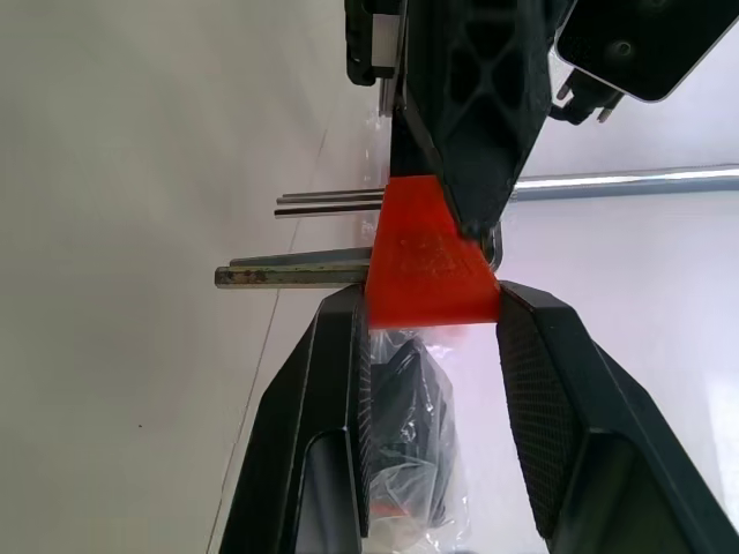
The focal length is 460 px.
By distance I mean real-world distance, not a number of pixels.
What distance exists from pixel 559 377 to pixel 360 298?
0.134 ft

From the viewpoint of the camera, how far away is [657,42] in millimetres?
127

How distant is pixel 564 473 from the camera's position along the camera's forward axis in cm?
6.2

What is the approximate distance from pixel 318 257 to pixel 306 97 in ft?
1.137

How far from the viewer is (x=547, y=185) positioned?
0.880 m

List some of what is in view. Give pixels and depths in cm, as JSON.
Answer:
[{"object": "orange holder", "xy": [430, 267], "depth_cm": 9.8}]

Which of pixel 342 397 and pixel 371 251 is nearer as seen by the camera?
pixel 342 397

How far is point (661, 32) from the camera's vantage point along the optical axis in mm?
125

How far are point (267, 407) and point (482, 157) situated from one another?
5.3 centimetres

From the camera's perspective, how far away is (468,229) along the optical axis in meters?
0.091

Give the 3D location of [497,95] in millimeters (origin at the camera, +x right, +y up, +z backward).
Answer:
(20, 28, -69)

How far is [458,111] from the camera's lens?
7.1cm

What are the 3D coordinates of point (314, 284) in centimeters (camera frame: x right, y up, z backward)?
(-1.2, -0.2, -10.7)

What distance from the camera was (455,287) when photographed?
9.4 centimetres

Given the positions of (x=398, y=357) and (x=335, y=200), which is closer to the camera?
(x=335, y=200)

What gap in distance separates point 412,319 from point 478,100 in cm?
4.5

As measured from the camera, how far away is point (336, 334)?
0.245 ft

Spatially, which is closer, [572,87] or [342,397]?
[342,397]
